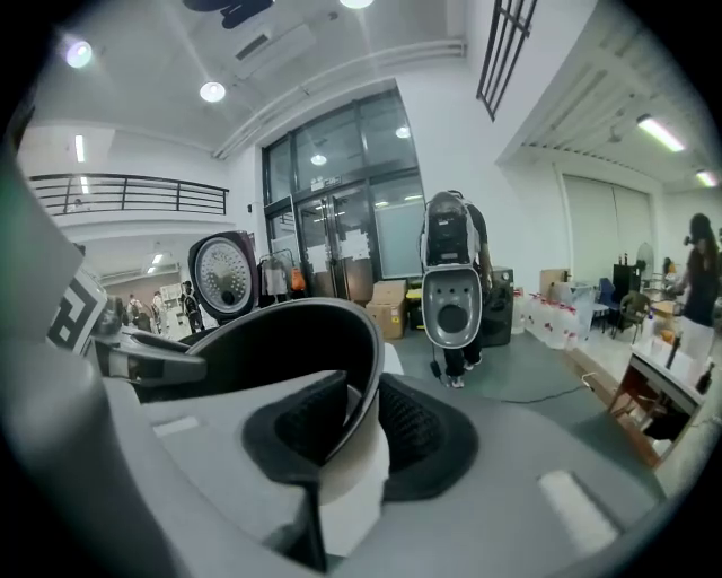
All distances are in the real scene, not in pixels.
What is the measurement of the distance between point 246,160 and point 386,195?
3.746m

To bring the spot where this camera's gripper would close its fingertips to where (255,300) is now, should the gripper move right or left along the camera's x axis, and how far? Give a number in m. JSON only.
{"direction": "left", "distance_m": 0.311}

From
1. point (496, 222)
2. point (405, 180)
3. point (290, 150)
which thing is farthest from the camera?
point (290, 150)

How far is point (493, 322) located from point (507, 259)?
3.653 ft

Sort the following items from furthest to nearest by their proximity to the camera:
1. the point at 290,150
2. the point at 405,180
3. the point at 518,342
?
the point at 290,150 > the point at 405,180 > the point at 518,342

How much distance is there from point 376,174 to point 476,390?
3.274 metres

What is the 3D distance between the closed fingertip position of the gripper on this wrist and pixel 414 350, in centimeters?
198.7

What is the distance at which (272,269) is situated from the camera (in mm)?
3304

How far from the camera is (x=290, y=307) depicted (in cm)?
17.3

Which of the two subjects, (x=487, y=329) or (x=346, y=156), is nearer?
(x=487, y=329)

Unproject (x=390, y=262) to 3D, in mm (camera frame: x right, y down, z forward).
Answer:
(482, -484, 2950)

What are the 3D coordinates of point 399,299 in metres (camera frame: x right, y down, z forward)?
(0.504, 0.135, 2.322)

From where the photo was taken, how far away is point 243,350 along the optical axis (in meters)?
0.163

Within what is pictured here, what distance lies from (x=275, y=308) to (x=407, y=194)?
119.76 inches

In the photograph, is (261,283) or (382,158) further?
(261,283)

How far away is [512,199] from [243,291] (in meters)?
3.126

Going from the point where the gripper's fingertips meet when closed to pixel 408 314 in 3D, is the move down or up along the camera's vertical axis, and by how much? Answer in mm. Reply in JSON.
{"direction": "down", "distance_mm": 309}

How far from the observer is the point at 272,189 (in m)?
3.539

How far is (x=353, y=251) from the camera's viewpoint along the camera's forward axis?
3110 millimetres

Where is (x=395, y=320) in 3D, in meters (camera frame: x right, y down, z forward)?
(0.413, 0.390, 2.165)

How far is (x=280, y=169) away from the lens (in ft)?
11.010

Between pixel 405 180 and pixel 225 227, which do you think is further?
pixel 225 227

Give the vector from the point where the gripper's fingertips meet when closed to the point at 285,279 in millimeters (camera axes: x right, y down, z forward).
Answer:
(-1683, -283, 3416)

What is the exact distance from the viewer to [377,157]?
2.618m

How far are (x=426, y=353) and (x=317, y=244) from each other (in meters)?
2.781

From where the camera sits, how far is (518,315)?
164.0 cm

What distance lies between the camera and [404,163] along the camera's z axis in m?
2.440
